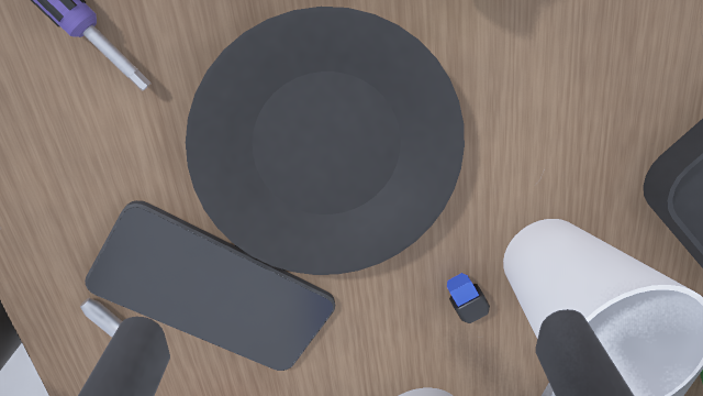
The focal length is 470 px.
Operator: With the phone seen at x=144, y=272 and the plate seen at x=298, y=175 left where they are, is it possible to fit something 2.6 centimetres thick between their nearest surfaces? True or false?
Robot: false
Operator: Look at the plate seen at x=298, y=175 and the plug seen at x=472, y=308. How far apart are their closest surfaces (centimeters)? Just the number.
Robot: 5.6
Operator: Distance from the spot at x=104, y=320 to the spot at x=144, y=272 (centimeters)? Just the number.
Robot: 4.7
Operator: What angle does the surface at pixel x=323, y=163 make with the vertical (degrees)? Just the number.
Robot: 90
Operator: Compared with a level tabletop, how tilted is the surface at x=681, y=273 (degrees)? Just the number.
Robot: 0
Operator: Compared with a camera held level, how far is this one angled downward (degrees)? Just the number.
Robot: 66
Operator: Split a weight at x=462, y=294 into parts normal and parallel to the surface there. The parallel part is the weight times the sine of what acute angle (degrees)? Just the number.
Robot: 1
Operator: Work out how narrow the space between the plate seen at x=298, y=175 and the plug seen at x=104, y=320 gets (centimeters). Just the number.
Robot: 10.9
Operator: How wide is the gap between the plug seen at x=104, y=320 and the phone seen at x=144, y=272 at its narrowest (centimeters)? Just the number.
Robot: 0.6
